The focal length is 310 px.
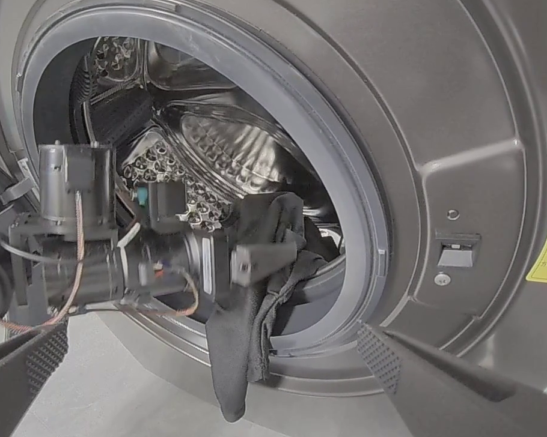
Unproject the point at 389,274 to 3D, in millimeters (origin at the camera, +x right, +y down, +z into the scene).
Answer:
(66, 32, 176)

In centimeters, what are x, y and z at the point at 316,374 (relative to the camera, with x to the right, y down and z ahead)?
(4.4, 14.7, 28.8)

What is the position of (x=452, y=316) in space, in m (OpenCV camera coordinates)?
(0.107, 0.059, 0.177)

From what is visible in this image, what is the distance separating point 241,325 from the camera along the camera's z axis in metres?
0.263

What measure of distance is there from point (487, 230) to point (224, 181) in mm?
472

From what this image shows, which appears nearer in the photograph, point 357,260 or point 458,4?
point 458,4

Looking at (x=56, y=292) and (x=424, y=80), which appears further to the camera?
(x=56, y=292)

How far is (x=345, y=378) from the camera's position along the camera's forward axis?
0.898ft

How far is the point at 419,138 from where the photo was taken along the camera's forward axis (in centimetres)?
12.2

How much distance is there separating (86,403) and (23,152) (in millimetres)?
608

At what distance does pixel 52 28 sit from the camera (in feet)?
0.451

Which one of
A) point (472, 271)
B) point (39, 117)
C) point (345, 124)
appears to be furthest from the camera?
point (39, 117)

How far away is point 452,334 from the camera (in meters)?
0.186

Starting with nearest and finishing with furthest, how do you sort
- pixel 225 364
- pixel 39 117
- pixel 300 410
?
pixel 39 117 < pixel 225 364 < pixel 300 410

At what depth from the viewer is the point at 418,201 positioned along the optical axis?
0.142 m

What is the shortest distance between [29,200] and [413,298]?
0.388 metres

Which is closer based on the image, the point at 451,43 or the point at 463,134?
the point at 451,43

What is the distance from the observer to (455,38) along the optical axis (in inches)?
3.54

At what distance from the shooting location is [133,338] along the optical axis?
0.472m

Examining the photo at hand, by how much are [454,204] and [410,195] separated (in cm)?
2.0

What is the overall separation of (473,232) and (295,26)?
0.121m

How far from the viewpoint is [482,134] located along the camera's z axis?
109 mm

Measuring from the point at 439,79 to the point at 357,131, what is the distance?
0.128 feet
